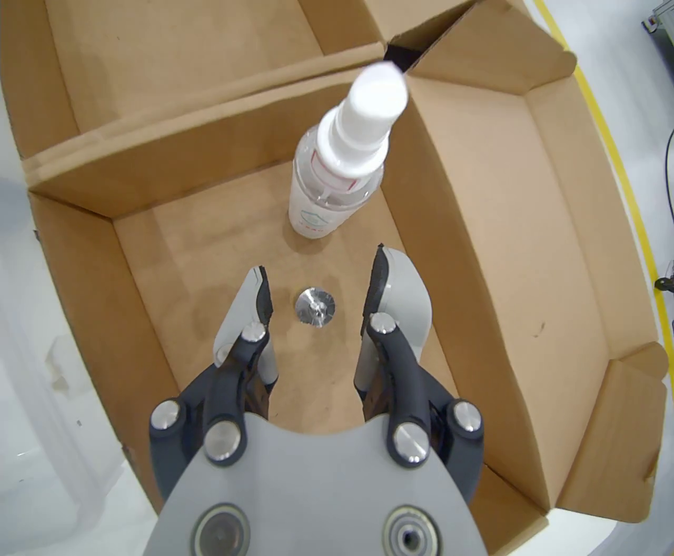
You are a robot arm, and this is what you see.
Q1. Let me know the depth of pixel (515, 139). Use m.
A1. 0.211 metres

Q2. In this picture, how far from the camera is pixel (184, 307), in m?
A2. 0.184 metres

Q3. distance from camera to pixel (170, 172), in m?
A3. 0.156 metres

Q4. Depth-wise, pixel (234, 492) or pixel (489, 442): which comes first?
A4. pixel (234, 492)

Q5. What depth does the camera see the white cap located at (373, 102) at, in m?
A5. 0.064 metres

Q6. Now find how far pixel (170, 172) is from the white cap located at (373, 102). Use m.
A6. 0.146 metres

